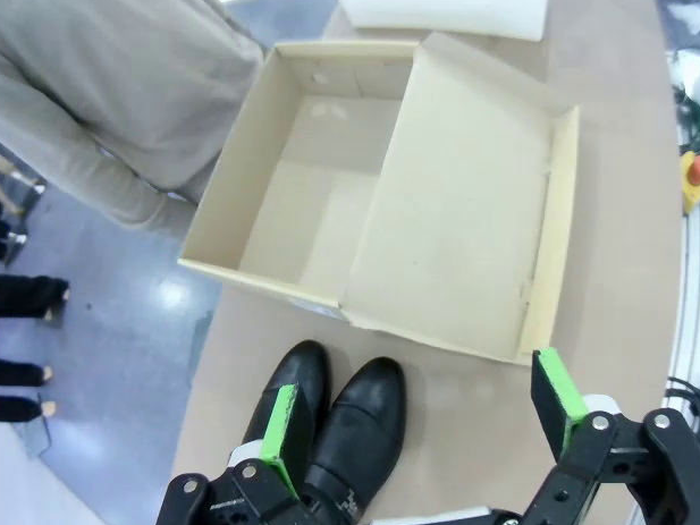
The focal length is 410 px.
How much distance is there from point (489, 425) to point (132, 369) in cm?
174.6

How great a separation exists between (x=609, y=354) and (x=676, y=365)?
0.223m

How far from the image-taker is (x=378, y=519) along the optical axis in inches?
16.53

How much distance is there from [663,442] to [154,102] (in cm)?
67.8

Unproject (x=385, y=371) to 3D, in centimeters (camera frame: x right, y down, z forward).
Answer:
(3.9, 11.9, 44.1)

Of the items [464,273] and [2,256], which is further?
[2,256]

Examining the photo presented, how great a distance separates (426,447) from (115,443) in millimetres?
1804

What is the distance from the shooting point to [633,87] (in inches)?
18.51

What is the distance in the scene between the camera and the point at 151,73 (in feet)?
1.722

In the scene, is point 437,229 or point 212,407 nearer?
point 437,229

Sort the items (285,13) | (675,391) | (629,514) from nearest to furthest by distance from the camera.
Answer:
(629,514) → (675,391) → (285,13)

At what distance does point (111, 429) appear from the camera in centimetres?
163.5

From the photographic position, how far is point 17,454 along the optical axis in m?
1.829

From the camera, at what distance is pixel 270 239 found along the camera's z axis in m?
0.563

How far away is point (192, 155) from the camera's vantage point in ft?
2.149

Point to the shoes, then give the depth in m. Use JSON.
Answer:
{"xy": [337, 431], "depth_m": 0.413}

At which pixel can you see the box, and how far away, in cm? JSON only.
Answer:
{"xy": [328, 185], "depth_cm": 56.5}

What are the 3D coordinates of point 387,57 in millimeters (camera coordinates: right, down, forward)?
(48, -263, 482)

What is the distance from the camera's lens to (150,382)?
5.346 ft
